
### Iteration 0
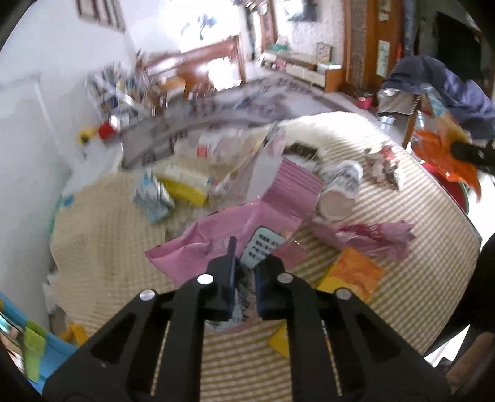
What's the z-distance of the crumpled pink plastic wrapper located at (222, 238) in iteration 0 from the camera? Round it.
0.13 m

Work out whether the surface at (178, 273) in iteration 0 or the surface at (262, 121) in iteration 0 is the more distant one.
The surface at (262, 121) in iteration 0


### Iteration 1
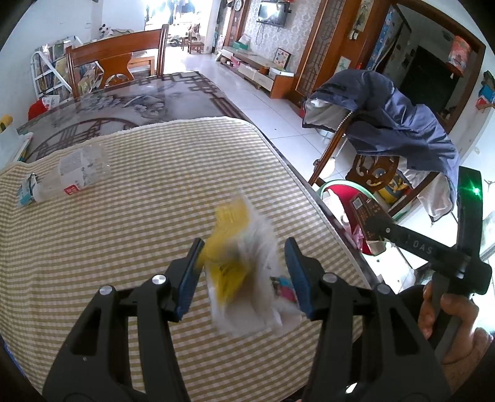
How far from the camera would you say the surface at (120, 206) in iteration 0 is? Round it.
0.30 m

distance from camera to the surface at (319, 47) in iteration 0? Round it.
2.16 m

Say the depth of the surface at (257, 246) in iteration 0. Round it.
0.09 m

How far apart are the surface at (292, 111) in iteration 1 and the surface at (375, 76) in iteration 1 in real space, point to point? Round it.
1.95 m

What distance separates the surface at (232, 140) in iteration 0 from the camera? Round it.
0.29 m

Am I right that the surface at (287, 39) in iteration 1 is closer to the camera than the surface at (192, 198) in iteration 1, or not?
No

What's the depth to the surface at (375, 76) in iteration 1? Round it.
0.43 m

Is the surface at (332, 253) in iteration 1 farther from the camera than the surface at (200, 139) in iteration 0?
No

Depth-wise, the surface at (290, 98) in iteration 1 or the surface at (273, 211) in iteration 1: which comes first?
The surface at (273, 211) in iteration 1

